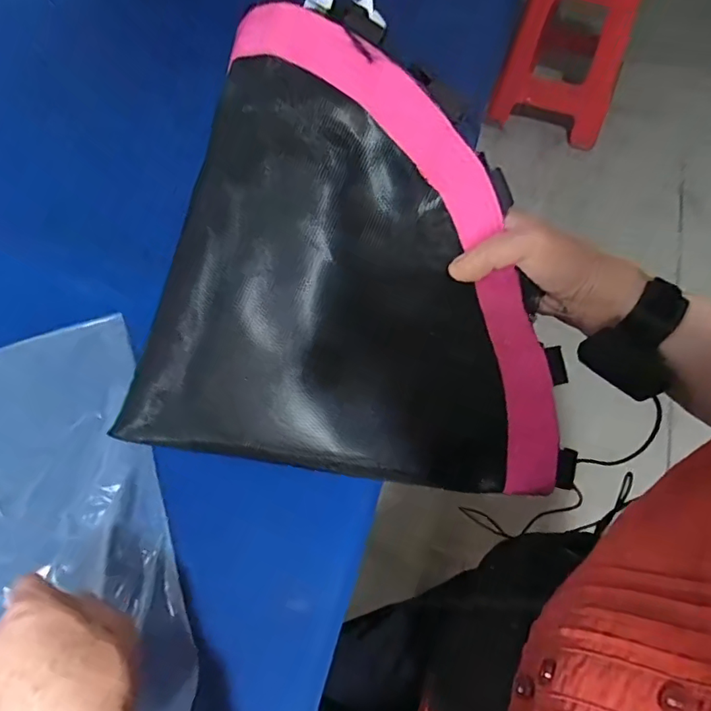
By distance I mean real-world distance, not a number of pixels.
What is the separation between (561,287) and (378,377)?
16.1 centimetres

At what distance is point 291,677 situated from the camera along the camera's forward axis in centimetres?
36.4

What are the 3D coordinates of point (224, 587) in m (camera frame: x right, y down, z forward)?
(-0.104, 0.184, 0.388)

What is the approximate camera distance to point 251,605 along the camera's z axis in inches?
15.20

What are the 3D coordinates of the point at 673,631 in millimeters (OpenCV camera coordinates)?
(133, 116, 211)

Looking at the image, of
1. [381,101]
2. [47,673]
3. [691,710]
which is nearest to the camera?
[691,710]

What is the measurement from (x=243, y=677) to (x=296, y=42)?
46.2cm

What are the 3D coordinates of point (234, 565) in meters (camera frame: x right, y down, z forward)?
(-0.098, 0.170, 0.397)

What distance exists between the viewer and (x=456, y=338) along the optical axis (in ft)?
1.355

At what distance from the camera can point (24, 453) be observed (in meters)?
0.460

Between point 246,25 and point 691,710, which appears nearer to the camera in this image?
point 691,710

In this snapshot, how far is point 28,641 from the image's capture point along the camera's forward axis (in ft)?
0.834

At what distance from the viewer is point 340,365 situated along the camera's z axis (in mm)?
408

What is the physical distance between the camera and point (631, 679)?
0.208m

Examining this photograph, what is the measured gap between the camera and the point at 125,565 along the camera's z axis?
15.84 inches

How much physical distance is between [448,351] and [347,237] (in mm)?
120

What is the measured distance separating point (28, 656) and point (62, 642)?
0.057 ft

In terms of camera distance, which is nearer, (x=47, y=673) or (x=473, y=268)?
(x=47, y=673)

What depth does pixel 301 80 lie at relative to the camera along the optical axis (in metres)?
0.383

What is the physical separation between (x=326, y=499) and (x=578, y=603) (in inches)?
8.65

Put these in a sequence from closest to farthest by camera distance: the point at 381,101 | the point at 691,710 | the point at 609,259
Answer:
the point at 691,710
the point at 381,101
the point at 609,259

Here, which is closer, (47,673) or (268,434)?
(47,673)

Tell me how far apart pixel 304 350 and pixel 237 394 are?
2.50 inches
